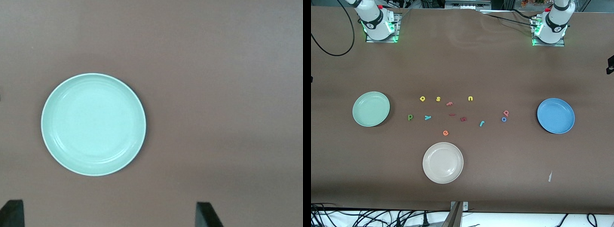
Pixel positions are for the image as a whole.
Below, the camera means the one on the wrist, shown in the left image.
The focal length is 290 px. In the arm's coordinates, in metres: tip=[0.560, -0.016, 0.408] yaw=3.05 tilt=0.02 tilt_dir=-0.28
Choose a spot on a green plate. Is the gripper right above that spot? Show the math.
Green plate: at (93, 124)
Spot straight below the gripper: (127, 109)
Error right in the picture ≈ -0.066 m
Error up in the picture ≈ -0.029 m
Picture right, in the arm's axes = (cos(yaw), sin(yaw)) = (cos(3.05), sin(3.05)) = (-0.996, 0.091)
Picture up, in the arm's axes = (-sin(yaw), cos(yaw)) = (-0.091, -0.996)
Move = error right * picture right + error up * picture up = -0.066 * (-0.996, 0.091) + (-0.029) * (-0.091, -0.996) = (0.068, 0.023) m
Target = tip + move = (0.560, -0.016) + (0.068, 0.023) = (0.628, 0.007) m
Length of the move = sqrt(0.068^2 + 0.023^2) = 0.072 m
Lined up (within 0.02 m)? 0.072 >= 0.02, so no
